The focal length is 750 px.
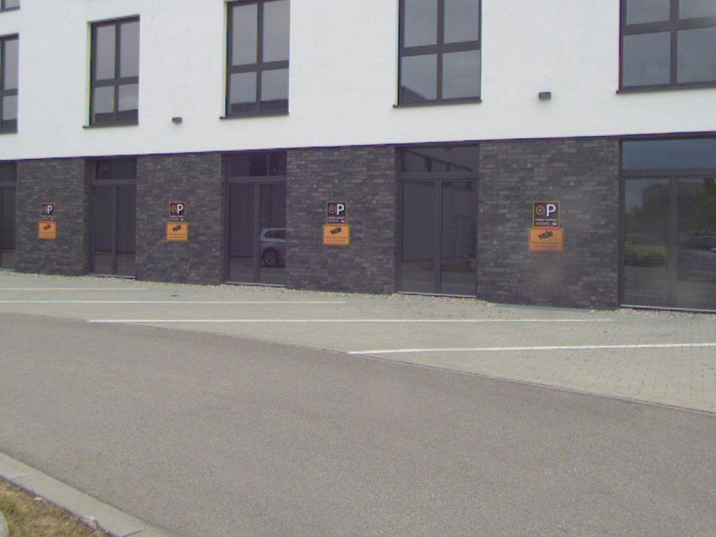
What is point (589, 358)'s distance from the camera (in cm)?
809

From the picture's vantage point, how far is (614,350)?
8715 mm

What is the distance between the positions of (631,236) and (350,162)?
540cm

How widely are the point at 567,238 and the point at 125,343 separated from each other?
831 centimetres

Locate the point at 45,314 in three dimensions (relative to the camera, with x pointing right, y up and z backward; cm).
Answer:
(-450, -64, -1047)

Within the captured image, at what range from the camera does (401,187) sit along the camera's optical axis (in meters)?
15.2

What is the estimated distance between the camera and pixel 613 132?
520 inches

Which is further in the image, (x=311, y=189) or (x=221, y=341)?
(x=311, y=189)

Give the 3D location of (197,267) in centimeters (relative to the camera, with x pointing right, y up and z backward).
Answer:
(-365, 1, -1664)

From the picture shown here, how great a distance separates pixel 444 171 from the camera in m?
14.5

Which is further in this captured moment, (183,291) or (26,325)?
(183,291)

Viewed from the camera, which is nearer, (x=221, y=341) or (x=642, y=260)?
(x=221, y=341)

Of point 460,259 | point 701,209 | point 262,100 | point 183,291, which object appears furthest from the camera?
point 262,100

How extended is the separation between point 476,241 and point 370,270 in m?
2.19

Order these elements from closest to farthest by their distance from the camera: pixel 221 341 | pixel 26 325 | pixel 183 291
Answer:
1. pixel 221 341
2. pixel 26 325
3. pixel 183 291

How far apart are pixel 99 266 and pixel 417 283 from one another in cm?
819

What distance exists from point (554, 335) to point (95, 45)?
14.2 meters

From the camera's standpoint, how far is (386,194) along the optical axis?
1479cm

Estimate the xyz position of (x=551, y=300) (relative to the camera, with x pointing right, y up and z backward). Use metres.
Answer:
(3.39, -0.53, -13.61)

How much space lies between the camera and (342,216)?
15190 mm

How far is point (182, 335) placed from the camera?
29.5 ft

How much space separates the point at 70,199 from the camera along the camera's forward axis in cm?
1810

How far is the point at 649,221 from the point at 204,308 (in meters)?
7.74
